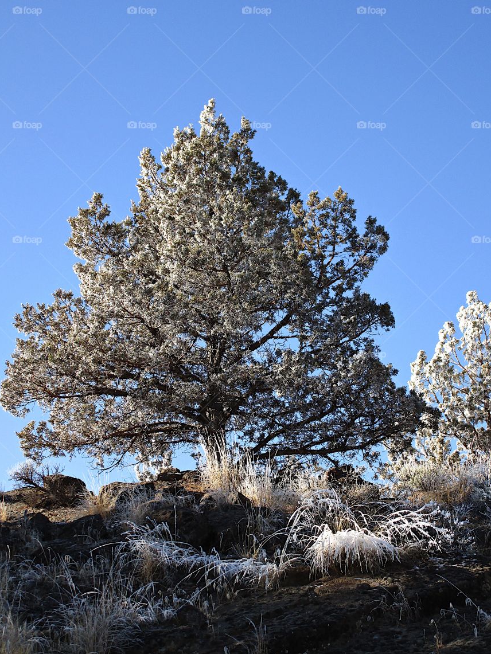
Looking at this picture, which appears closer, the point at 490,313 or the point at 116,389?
the point at 116,389

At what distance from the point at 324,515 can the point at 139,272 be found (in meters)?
7.90

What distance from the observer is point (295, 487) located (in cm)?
1010

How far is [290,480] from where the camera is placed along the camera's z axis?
10.5m

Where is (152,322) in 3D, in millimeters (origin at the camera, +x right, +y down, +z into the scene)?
(-1927, -84, 13758)

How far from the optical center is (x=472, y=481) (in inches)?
402

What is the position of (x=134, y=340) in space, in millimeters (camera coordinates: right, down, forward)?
(-2312, 285, 13862)

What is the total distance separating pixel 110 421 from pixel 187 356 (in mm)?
2217

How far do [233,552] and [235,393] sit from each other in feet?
20.4

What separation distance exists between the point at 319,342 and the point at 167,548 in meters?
7.38

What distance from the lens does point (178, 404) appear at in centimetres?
1374

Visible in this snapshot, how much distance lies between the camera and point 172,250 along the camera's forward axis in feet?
45.7

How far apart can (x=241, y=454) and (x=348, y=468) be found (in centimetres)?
212

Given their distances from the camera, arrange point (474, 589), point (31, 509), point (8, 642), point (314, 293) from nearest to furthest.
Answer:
point (8, 642), point (474, 589), point (31, 509), point (314, 293)

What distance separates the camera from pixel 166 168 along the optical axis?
1609 cm

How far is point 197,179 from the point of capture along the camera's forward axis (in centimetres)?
1425

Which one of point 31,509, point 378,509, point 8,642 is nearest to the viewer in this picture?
point 8,642

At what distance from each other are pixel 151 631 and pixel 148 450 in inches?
349

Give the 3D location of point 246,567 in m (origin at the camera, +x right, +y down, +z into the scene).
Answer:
(0.01, 2.49, 6.90)

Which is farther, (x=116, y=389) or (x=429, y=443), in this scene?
(x=429, y=443)

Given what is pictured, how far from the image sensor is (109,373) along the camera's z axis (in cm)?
1438

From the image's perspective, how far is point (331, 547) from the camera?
23.3ft

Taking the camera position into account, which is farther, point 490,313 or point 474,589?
point 490,313
